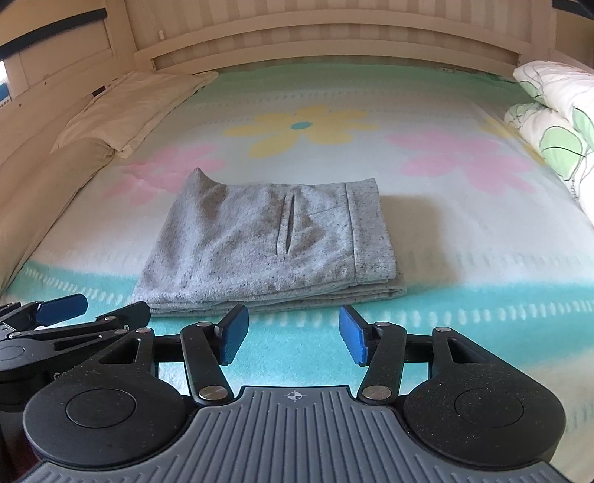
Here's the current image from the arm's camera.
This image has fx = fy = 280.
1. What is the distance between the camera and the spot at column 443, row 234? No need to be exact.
38 cm.
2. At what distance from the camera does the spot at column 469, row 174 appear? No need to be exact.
47 cm.
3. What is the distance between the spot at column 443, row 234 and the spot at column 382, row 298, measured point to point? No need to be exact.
16 cm.
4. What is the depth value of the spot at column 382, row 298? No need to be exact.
32 cm.
